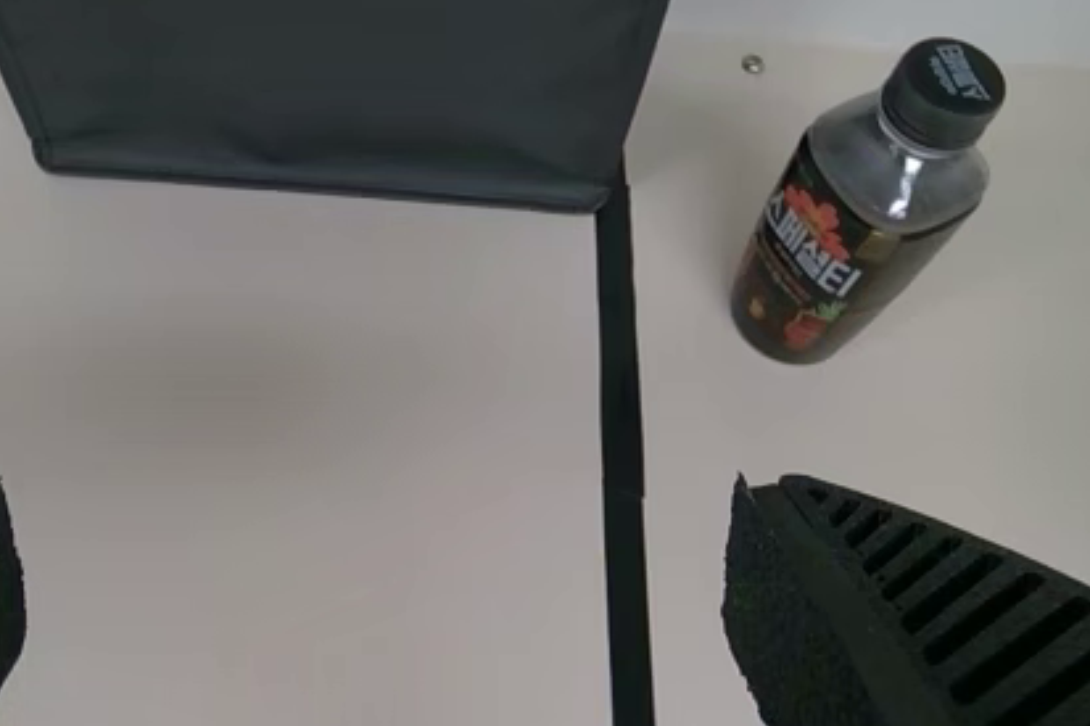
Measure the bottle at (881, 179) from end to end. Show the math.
Physical size ≈ 16.5 cm
Opposite edges: (742, 335), (991, 58)
Apparent size = √((991 - 742)² + (335 - 58)²) = 372 px
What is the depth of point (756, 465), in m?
0.483
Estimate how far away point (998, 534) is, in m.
0.477
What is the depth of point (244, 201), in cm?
52.5
